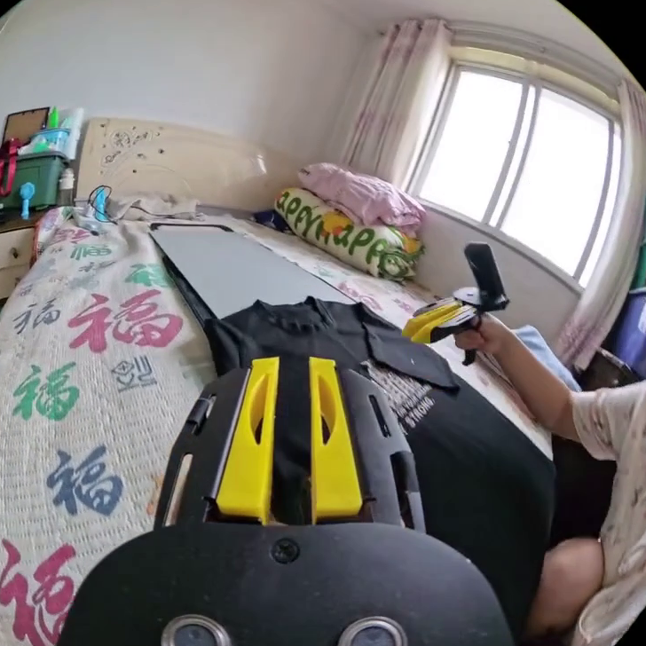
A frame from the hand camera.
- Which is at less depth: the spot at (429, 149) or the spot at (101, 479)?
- the spot at (101, 479)
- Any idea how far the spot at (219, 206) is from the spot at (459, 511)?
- About 10.2ft, straight-line.
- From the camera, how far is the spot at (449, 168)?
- Roughly 8.4ft.
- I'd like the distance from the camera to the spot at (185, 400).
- Close to 1.4ft.
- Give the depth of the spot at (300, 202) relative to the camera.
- 8.1ft, roughly.
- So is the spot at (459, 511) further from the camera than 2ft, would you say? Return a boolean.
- False
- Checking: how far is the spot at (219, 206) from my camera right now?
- 8.3ft, roughly.
